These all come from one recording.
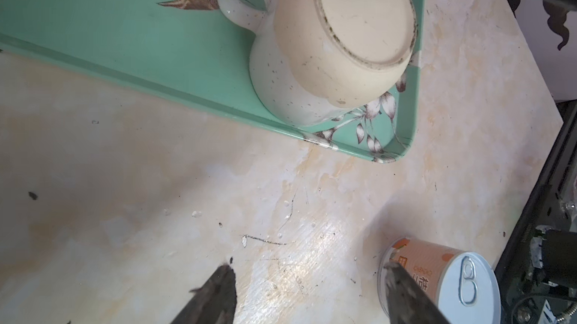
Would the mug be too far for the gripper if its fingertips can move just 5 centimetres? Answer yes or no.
Yes.
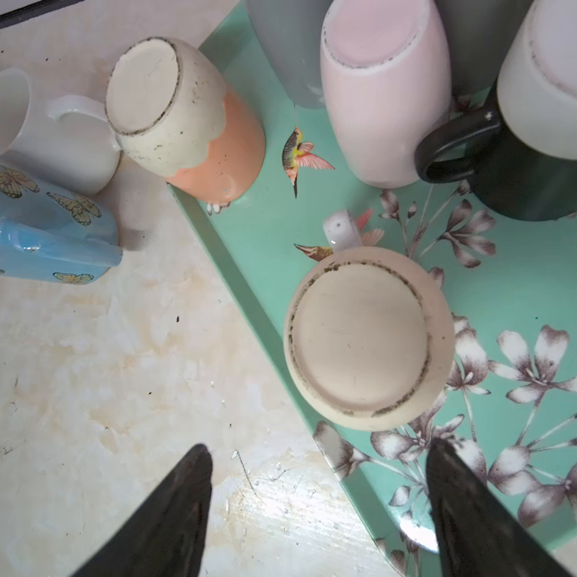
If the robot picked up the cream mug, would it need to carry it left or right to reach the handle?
left
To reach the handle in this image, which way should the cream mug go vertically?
down
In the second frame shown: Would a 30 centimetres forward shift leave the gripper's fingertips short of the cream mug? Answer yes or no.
No.
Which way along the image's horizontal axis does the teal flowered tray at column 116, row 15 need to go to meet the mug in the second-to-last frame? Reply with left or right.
right
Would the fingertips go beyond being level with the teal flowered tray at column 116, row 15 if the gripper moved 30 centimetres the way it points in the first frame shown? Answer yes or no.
Yes.
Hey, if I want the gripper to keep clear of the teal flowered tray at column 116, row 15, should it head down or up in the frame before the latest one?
down
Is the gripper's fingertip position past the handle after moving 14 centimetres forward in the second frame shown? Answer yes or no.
No.
